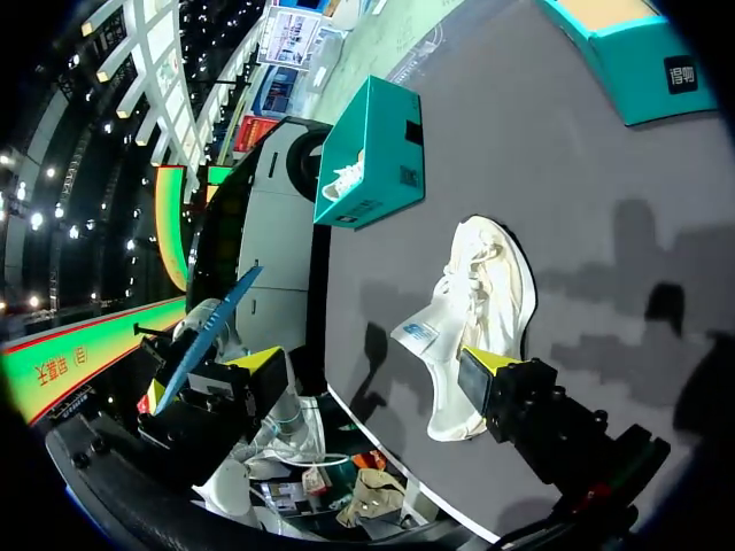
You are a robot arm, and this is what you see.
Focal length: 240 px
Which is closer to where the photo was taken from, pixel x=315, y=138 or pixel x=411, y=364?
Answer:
Pixel x=411, y=364 is nearer the lens.
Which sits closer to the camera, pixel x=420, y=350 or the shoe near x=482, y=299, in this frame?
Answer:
Should be pixel x=420, y=350.
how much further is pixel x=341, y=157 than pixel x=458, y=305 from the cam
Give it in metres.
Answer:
Depth difference is 0.533 m.
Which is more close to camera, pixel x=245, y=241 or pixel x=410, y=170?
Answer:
Going with pixel x=410, y=170.
